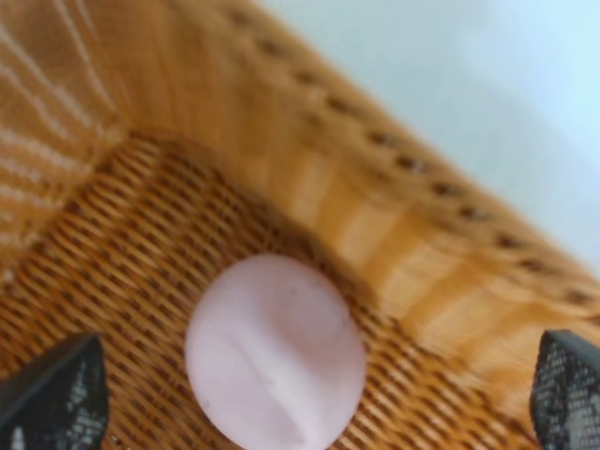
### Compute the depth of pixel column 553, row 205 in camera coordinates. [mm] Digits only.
242

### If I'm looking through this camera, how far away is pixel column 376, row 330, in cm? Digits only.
23.1

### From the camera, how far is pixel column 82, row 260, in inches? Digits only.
9.2

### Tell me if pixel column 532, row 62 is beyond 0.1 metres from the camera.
Yes

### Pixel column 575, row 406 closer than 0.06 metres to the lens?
No

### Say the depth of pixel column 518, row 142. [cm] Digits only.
24.2

